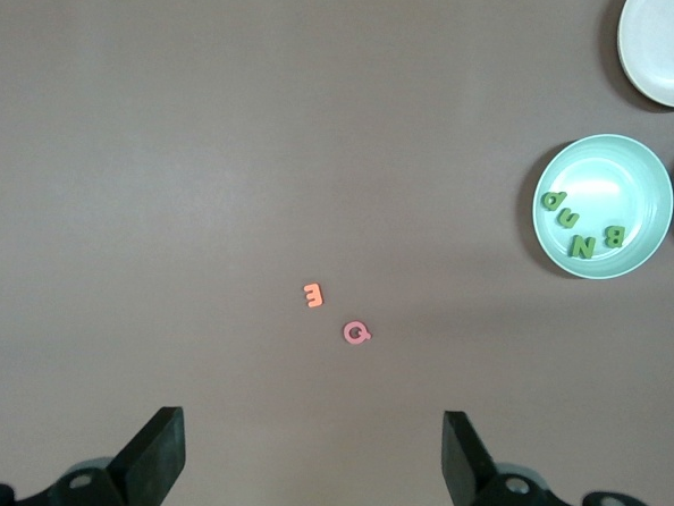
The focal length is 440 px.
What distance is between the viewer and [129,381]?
0.636 m

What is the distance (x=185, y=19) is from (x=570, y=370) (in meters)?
0.738

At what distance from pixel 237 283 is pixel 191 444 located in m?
0.254

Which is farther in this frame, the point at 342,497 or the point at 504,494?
the point at 342,497

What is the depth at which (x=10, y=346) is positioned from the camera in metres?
0.628

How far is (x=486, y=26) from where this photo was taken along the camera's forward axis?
0.604 m

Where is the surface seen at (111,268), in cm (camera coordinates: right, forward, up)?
(-31.8, 62.2, -2.2)

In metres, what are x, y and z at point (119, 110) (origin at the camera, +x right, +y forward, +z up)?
(-0.296, 0.604, 0.194)

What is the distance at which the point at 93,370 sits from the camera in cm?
63.3

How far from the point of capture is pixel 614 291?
63.7 cm

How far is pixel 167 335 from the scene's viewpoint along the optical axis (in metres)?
0.631

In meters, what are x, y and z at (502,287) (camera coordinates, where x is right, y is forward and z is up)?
(0.239, 0.633, -0.050)

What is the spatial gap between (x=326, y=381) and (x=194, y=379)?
0.630ft

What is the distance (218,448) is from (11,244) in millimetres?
414

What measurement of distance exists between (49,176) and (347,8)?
18.45 inches

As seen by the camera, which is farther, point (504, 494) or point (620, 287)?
point (620, 287)

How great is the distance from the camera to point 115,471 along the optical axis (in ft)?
0.372

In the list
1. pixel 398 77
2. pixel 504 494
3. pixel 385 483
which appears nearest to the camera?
pixel 504 494

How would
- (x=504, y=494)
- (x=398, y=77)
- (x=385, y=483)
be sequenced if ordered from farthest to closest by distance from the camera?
(x=385, y=483)
(x=398, y=77)
(x=504, y=494)

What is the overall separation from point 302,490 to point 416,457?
0.593 ft

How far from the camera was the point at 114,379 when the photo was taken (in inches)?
25.00

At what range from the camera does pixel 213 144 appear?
610 millimetres
